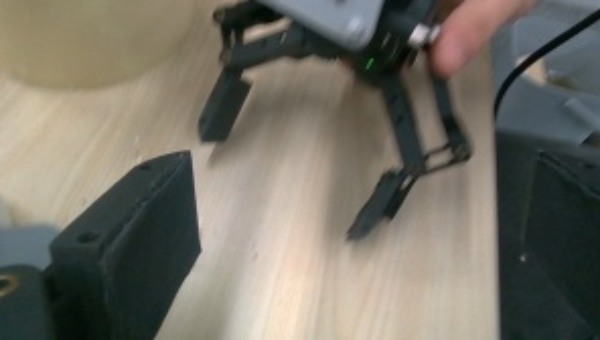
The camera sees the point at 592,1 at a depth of 1.442 meters.
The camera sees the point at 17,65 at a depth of 0.261 meters.
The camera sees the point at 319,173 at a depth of 0.252 meters.
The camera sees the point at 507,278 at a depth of 0.321 meters.
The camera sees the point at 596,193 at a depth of 0.075 meters.
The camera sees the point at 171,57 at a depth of 0.294 meters.
